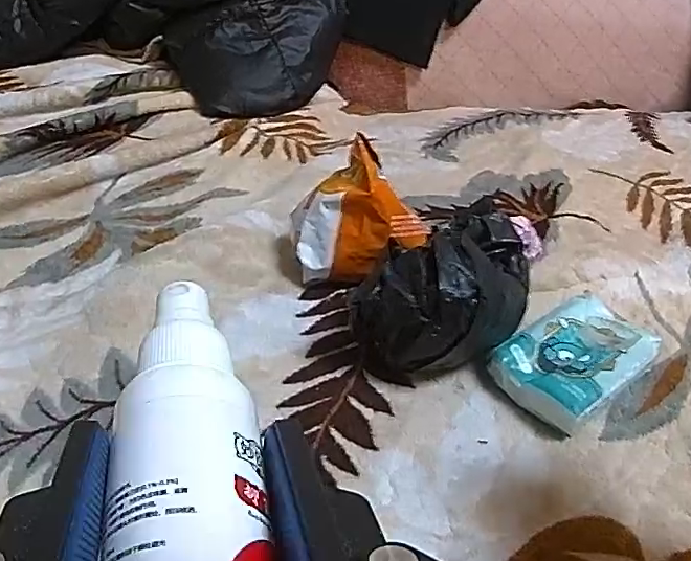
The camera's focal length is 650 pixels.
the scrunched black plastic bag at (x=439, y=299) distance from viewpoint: 10 inches
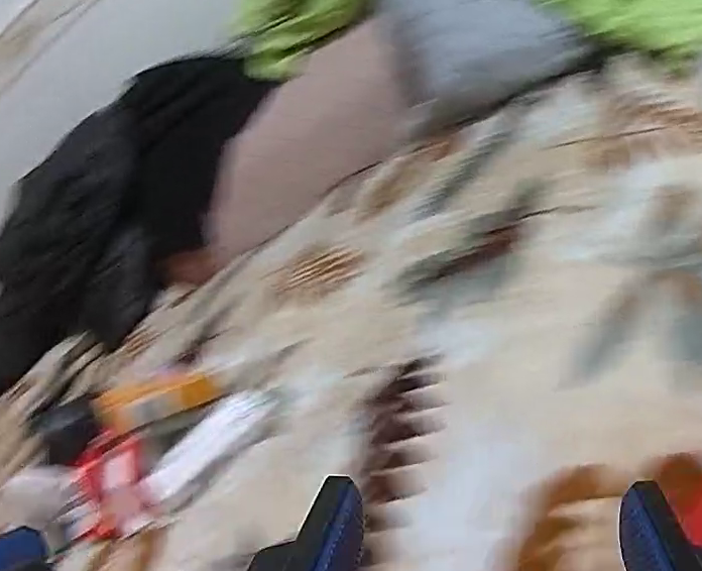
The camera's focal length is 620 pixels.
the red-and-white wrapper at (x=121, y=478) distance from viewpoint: 18 inches
